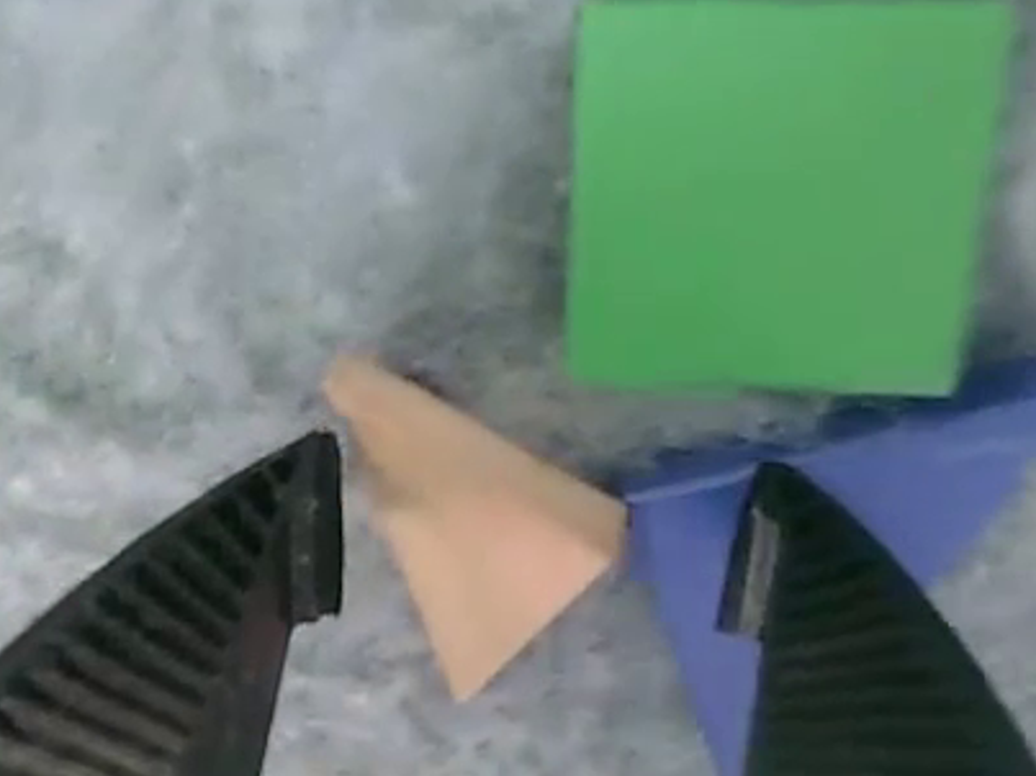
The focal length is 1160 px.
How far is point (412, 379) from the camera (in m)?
0.119
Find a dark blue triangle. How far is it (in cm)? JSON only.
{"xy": [926, 471], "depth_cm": 11.3}
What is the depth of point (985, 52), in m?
0.089
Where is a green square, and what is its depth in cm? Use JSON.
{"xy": [782, 152], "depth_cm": 9.4}
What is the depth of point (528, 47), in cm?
10.1
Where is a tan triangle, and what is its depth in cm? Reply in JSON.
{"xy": [497, 538], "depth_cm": 12.4}
